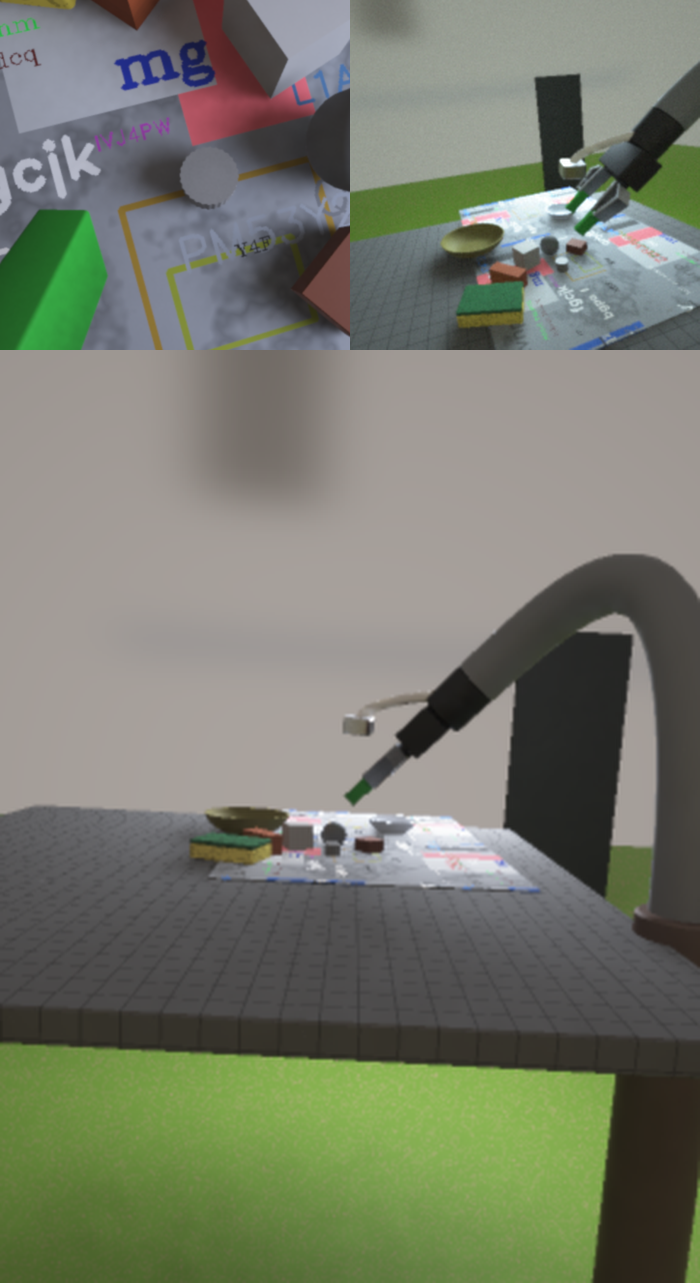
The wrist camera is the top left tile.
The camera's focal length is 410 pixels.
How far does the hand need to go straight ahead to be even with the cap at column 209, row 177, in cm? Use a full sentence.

Along the tool axis, the cap at column 209, row 177 sits beyond the tool tip by 6.8 cm.

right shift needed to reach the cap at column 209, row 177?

No

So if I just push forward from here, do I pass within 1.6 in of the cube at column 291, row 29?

Yes

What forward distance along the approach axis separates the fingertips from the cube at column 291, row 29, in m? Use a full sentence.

The cube at column 291, row 29 lies ahead of the gripper tips, along the gripper axis, by 0.090 m.

